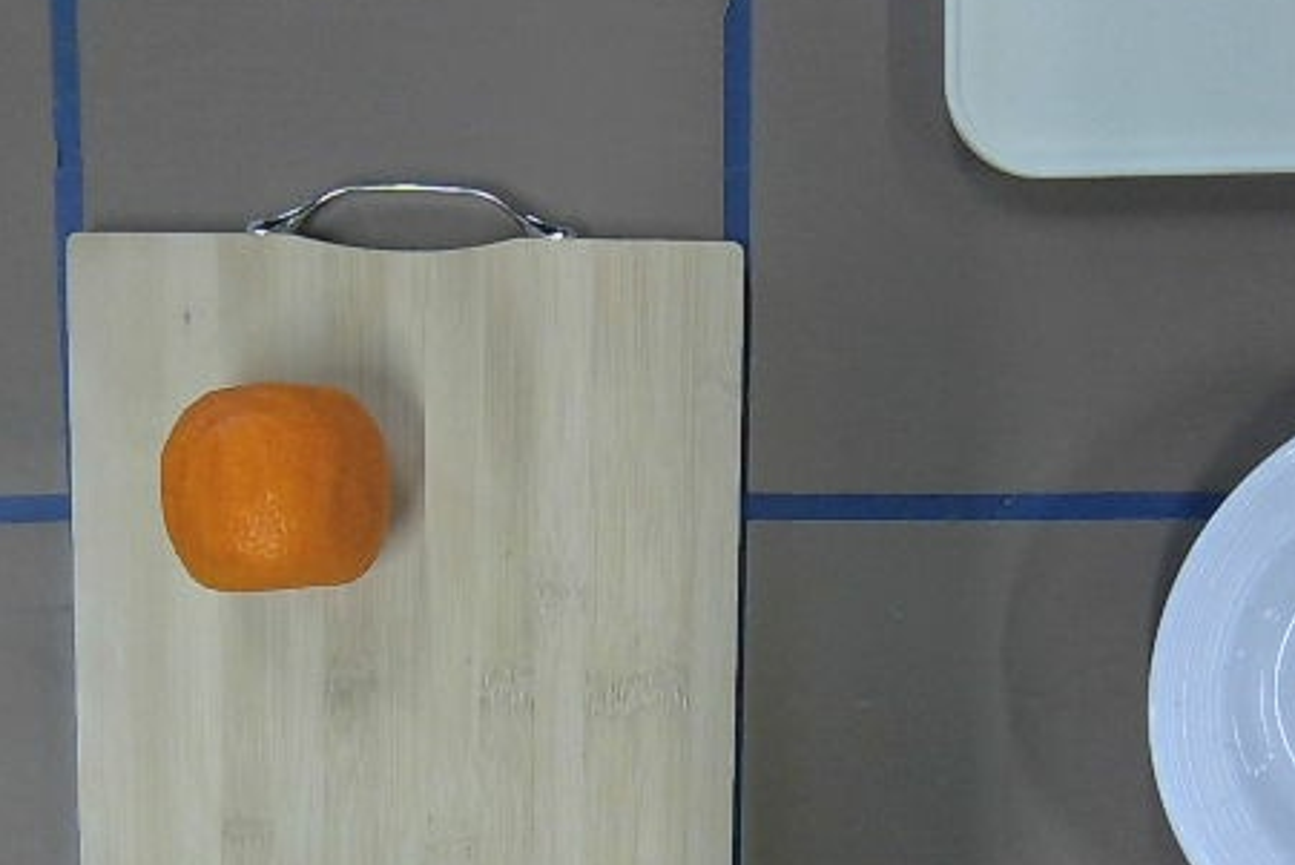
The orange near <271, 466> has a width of 0.071 m.
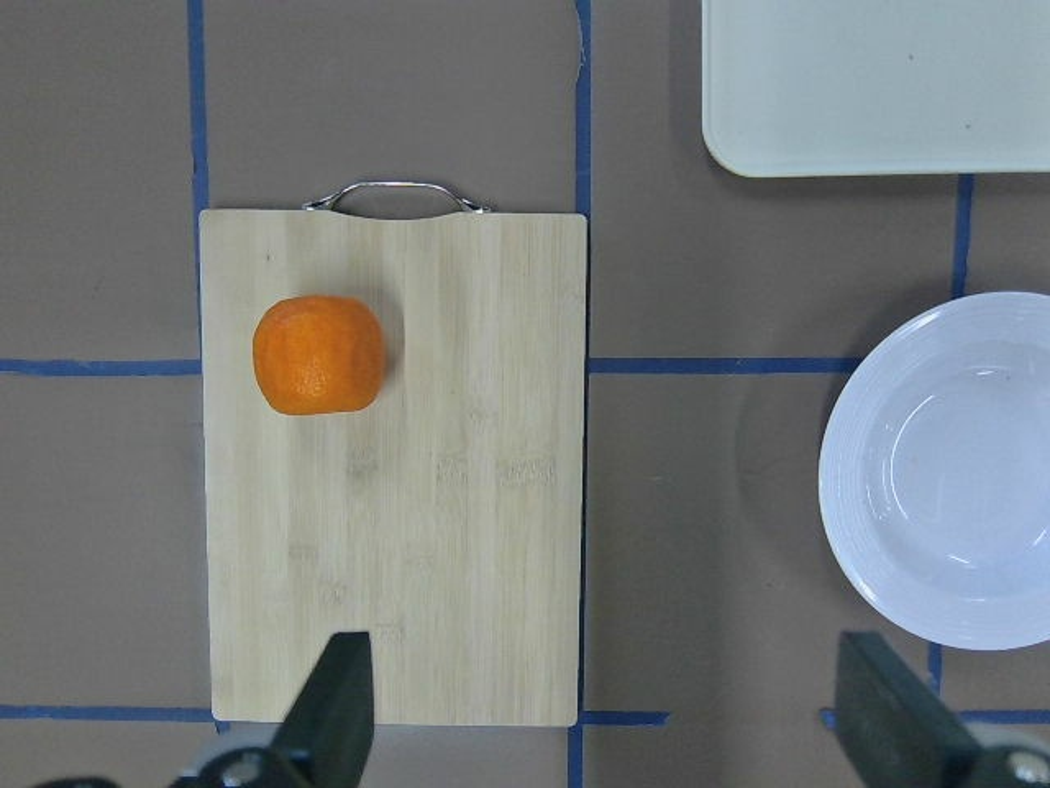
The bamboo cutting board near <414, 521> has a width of 0.243 m.
